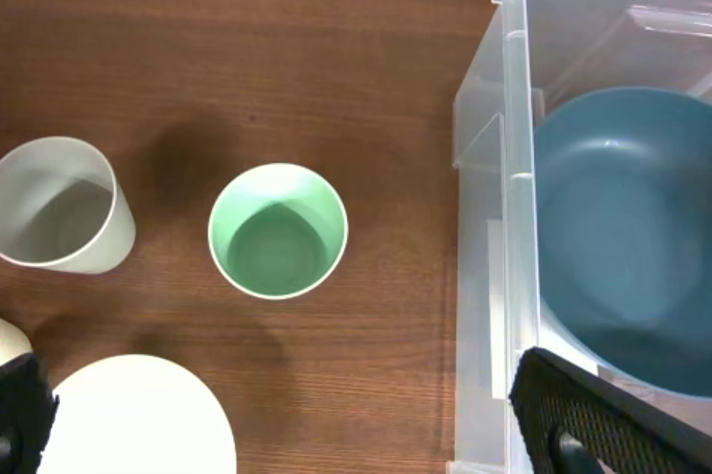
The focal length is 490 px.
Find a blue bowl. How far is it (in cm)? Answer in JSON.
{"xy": [651, 159], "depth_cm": 36.7}
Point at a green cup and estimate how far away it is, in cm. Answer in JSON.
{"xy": [278, 214], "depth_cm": 34.0}
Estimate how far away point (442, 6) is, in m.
0.427
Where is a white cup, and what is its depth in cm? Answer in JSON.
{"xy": [56, 222], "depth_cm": 34.0}
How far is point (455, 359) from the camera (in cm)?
33.1
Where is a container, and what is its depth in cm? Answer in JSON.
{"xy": [624, 12], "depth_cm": 30.1}
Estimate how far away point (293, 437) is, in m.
0.313
